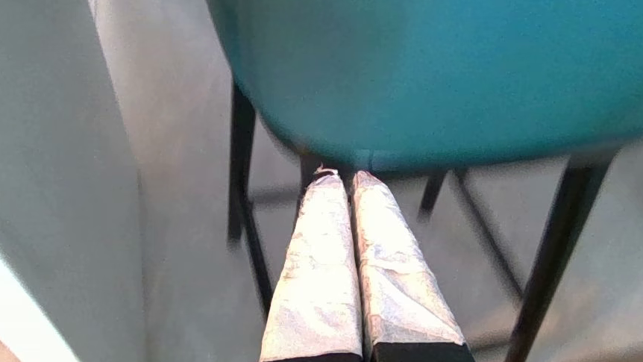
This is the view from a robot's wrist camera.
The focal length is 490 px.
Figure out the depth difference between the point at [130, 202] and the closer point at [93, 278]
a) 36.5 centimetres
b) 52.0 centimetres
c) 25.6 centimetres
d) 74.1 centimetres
a
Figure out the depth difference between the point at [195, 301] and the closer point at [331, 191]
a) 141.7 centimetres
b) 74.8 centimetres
b
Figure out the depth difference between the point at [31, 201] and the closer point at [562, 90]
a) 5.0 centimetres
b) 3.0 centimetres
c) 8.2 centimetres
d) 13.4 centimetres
c
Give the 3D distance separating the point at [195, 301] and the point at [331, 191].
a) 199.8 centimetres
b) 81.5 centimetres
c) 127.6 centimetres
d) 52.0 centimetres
b
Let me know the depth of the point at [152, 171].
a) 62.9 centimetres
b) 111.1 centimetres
b
